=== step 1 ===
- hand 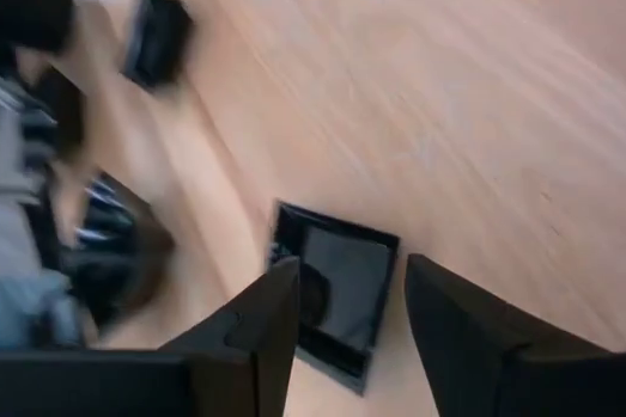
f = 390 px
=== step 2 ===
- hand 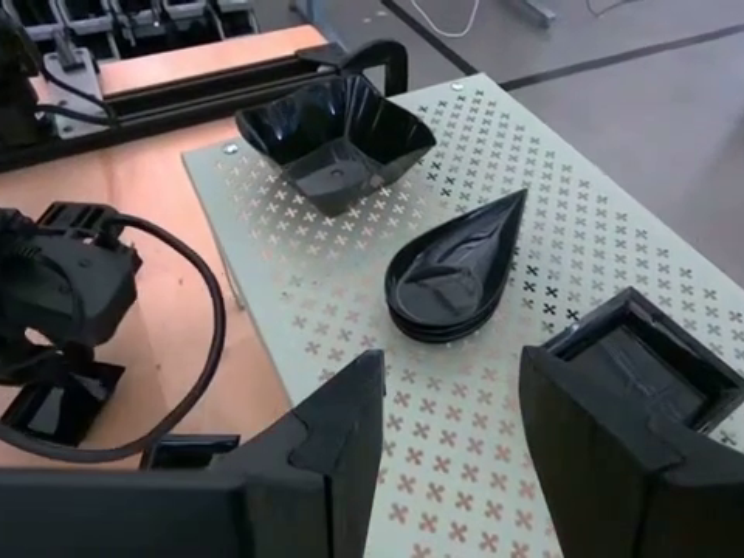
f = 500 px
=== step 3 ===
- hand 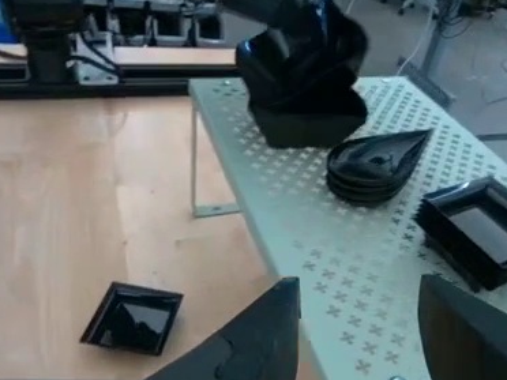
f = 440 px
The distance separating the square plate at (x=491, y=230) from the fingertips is 6 inches.
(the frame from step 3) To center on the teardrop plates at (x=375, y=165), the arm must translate right.
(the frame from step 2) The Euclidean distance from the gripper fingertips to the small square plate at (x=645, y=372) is 5 inches.
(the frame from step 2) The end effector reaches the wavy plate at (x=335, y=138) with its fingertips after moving 2 inches left, 1 inch up and 9 inches forward.
